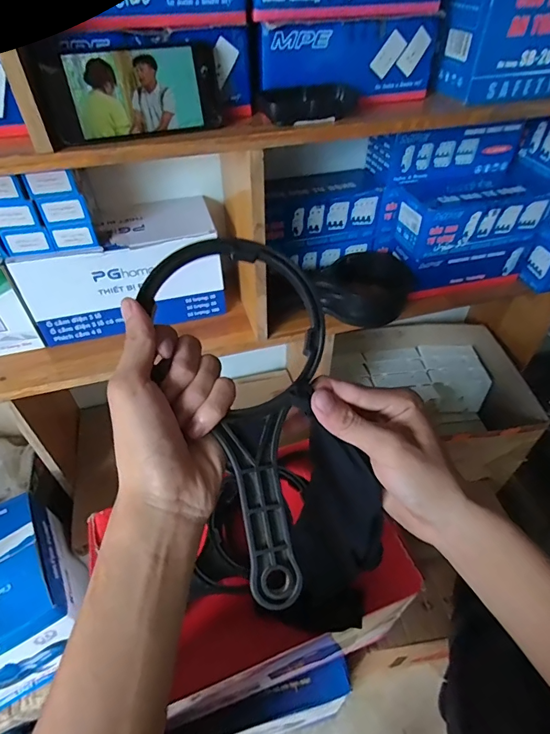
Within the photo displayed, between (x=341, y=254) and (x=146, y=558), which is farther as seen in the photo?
(x=341, y=254)

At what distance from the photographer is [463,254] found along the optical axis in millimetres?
689

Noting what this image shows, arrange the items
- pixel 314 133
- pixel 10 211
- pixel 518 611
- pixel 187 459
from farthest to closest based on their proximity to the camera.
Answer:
pixel 10 211, pixel 314 133, pixel 518 611, pixel 187 459

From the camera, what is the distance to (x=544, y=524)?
1027mm

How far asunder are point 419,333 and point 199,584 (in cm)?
78.9

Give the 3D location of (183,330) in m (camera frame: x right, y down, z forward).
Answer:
(-0.151, -0.060, 0.693)

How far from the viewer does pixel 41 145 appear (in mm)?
408

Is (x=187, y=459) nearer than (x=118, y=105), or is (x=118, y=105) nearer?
(x=187, y=459)

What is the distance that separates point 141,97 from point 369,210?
1.287 ft

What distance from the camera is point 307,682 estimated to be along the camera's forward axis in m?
0.669

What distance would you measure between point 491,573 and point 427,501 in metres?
0.070

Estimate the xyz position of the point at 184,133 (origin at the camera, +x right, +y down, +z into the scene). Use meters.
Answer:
(-0.095, -0.246, 0.445)

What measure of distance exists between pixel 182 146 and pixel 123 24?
4.61 inches

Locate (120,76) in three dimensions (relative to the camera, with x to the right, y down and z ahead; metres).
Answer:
(-0.151, -0.285, 0.413)

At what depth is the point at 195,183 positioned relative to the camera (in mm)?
676

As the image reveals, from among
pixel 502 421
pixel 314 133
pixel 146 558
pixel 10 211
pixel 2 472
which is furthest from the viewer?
pixel 502 421

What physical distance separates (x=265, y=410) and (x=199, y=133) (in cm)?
32.9

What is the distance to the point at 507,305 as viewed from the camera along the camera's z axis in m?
0.938

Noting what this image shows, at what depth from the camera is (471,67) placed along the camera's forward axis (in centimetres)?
50.2

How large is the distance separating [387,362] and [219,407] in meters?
0.804

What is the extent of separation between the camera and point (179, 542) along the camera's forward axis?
0.814 feet

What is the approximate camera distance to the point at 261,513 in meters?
0.270
